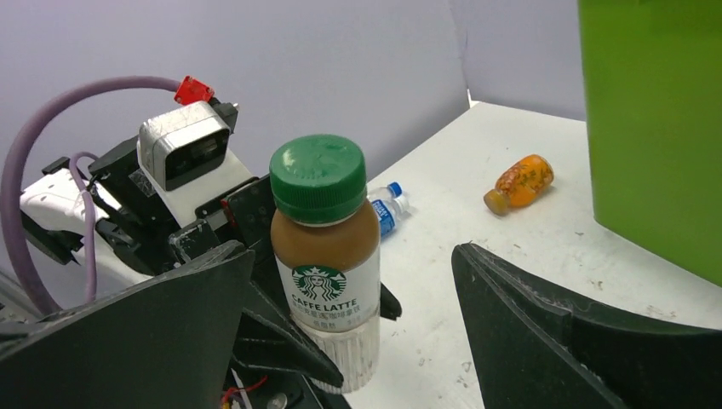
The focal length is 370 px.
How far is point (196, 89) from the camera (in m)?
0.221
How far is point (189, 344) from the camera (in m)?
0.096
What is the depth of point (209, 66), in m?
0.654
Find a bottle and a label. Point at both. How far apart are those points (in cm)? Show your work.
Bottle: pixel (324, 223), depth ≈ 15.2 cm
Label: pixel (332, 296), depth ≈ 17.4 cm
Difference across the image ≈ 3.5 cm
Depth difference = 17.4 - 15.2 = 2.2 cm
Straight-line distance = √(difference across the image² + depth difference²) = √(3.5² + 2.2²) = 4.1 cm
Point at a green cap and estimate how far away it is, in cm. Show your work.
Position in the image: (317, 168)
Edge pixels: (269, 181), (366, 177)
Size in the image = √((366 - 269)² + (181 - 177)²) = 97 px
True size ≈ 3.9 cm
Distance = focal length · true size / size in the image = 370 · 3.9 / 97 = 14.9 cm
